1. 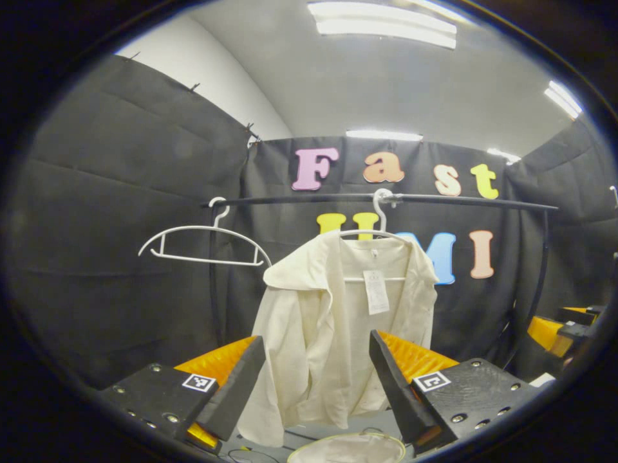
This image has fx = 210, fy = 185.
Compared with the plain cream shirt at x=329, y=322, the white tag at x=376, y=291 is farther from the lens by 6.9 centimetres.
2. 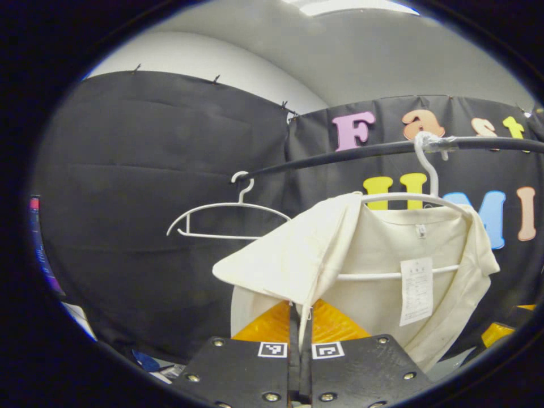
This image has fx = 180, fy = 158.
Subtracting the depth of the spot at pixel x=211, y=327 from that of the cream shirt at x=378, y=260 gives -51.2 centimetres.
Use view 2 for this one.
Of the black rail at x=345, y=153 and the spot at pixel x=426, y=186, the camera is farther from the spot at pixel x=426, y=186.
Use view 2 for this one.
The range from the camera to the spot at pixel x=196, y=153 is 79.8 centimetres.
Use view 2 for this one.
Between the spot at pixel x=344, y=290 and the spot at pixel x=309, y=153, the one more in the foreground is the spot at pixel x=344, y=290.
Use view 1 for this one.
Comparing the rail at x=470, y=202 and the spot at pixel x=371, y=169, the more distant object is the spot at pixel x=371, y=169.
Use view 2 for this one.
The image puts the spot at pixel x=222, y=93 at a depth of 92.1 centimetres.
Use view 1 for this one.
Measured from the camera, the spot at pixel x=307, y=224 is 112.8 centimetres away.
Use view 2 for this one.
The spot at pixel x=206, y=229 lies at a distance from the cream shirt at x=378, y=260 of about 74.7 centimetres.
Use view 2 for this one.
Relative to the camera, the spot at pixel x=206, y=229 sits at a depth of 78.4 centimetres.
